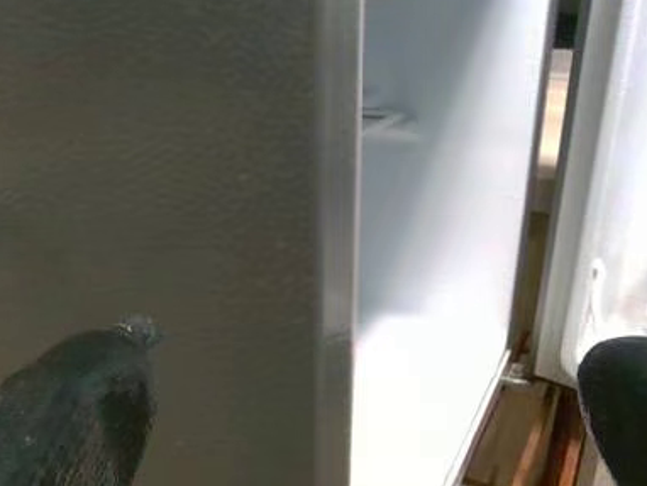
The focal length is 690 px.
pixel [612, 315] depth beyond pixel [217, 38] (cm): 33.3
pixel [625, 344] distance to camera (cm): 9.5
farthest of pixel [490, 202] and pixel [134, 122]: pixel [490, 202]
